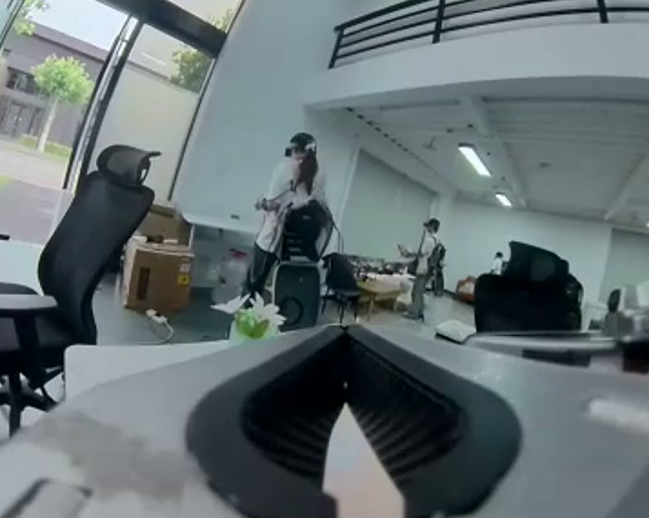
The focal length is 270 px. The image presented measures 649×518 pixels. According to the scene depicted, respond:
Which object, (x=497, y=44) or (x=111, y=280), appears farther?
(x=111, y=280)

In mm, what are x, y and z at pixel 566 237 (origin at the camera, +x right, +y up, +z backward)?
(4073, 141, -3739)

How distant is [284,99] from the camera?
273.2 centimetres

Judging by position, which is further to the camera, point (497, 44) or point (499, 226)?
point (499, 226)

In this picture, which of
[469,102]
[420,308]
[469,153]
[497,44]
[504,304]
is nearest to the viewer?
[504,304]

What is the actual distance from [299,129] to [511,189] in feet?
12.211

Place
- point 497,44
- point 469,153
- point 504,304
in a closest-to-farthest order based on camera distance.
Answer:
point 504,304
point 497,44
point 469,153

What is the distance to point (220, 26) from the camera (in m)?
2.162

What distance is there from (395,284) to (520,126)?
2890mm

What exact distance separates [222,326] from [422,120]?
3.096m

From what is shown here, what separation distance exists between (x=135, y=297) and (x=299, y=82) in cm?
275.1

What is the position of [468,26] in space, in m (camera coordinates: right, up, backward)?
(1.260, 1.937, -1.615)

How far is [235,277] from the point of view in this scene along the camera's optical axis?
248.9cm

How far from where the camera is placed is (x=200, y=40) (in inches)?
82.49

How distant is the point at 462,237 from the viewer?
490.2 cm

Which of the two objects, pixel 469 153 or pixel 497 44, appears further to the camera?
pixel 469 153

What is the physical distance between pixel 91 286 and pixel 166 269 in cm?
125.9

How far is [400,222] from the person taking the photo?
4.938 meters

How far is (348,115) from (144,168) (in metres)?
3.123

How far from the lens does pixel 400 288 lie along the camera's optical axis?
4.402 m

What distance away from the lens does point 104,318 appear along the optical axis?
1.598m

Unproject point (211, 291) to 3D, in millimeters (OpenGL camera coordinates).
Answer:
(-1076, -342, -2608)

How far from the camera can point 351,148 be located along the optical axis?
358.2cm
